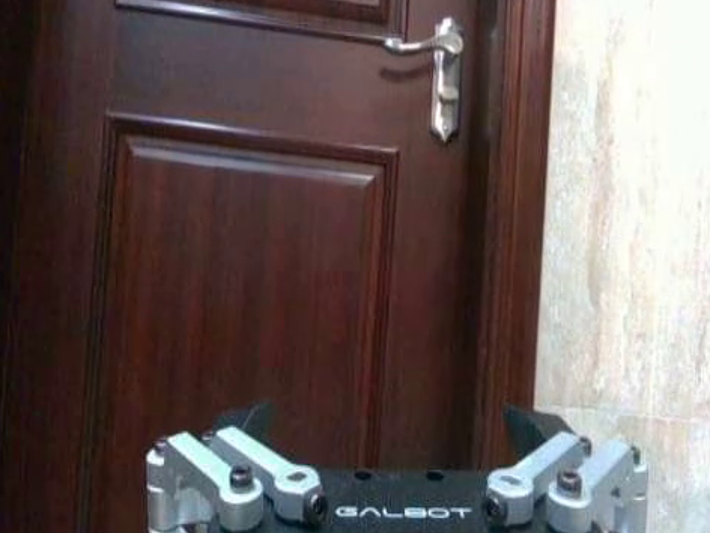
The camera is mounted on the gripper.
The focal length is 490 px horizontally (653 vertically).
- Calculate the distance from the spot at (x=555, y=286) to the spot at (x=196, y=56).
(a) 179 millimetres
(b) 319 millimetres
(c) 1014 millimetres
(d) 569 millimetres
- d
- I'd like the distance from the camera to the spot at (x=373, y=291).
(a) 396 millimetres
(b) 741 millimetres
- b
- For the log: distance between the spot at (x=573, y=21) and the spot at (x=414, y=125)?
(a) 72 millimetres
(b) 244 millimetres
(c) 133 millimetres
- b
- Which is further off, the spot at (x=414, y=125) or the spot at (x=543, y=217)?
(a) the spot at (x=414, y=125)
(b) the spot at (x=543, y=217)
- a
